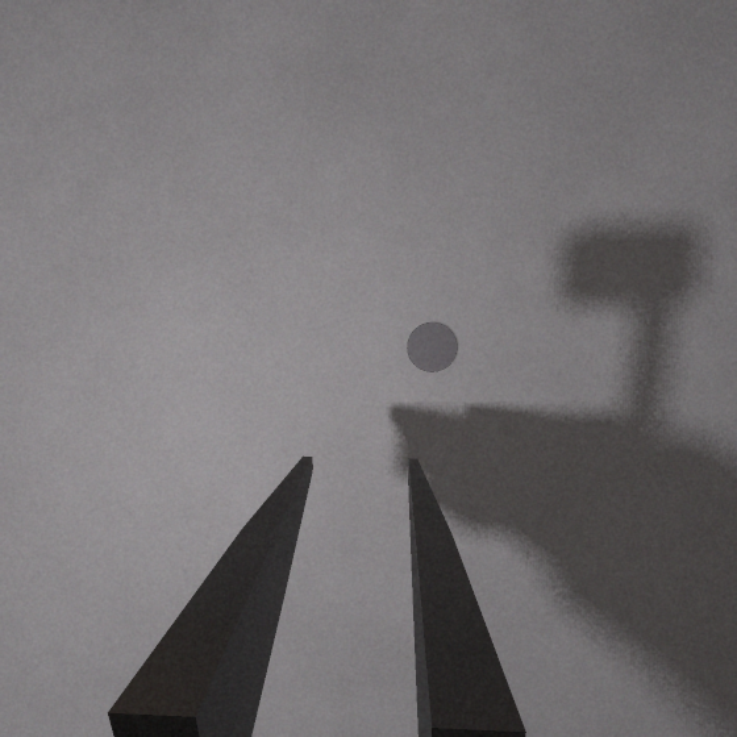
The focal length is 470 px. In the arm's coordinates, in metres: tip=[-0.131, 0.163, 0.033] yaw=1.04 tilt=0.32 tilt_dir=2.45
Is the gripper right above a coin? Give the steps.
Coin: pixel (432, 346)
Spot straight below the gripper: (361, 428)
Error right in the picture ≈ 0.034 m
Error up in the picture ≈ 0.041 m
Picture right, in the arm's axes = (cos(yaw), sin(yaw)) = (cos(1.04), sin(1.04)) = (0.506, 0.862)
Picture up, in the arm's axes = (-sin(yaw), cos(yaw)) = (-0.862, 0.506)
Move = error right · picture right + error up · picture up = 0.034 · (0.506, 0.862) + 0.041 · (-0.862, 0.506) = (-0.018, 0.050) m
Target = tip + move = (-0.131, 0.163) + (-0.018, 0.050) = (-0.149, 0.213) m
Length of the move = √((-0.018)² + 0.050²) = 0.053 m
Lined up (within 0.02 m)? 0.053 ≥ 0.02, so no
